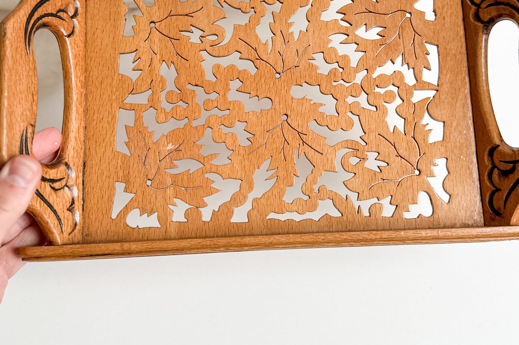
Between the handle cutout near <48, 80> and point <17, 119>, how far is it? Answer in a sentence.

Point <17, 119> and the handle cutout near <48, 80> are 0.110 meters apart.

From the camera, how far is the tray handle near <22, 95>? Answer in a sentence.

The tray handle near <22, 95> lies at roughly 0.404 meters from the camera.

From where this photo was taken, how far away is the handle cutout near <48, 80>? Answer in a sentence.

The depth of the handle cutout near <48, 80> is 0.505 meters.

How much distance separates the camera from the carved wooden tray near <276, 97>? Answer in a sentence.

The carved wooden tray near <276, 97> lies at roughly 0.449 meters from the camera.

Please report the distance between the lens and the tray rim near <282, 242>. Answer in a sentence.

Along the camera's viewing axis, the tray rim near <282, 242> is 0.425 meters out.

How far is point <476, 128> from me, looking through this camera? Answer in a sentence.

Measured from the camera, point <476, 128> is 0.451 meters away.

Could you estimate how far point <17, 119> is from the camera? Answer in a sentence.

Seen from the camera, point <17, 119> lies at a depth of 0.399 meters.

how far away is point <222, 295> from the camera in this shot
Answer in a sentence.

The distance from the camera to point <222, 295> is 0.491 meters.

